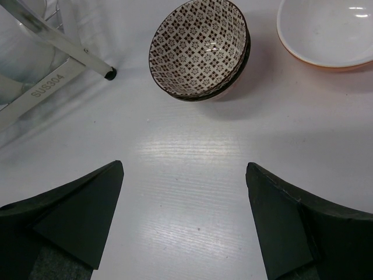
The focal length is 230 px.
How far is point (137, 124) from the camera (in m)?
0.35
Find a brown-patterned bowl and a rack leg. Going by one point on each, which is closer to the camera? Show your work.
Brown-patterned bowl: pixel (198, 49), depth ~ 29.9 cm
Rack leg: pixel (92, 60), depth ~ 34.9 cm
Comparison: 29.9 < 34.9
Answer: brown-patterned bowl
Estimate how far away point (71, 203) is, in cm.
8.8
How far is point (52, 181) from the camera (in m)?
0.40
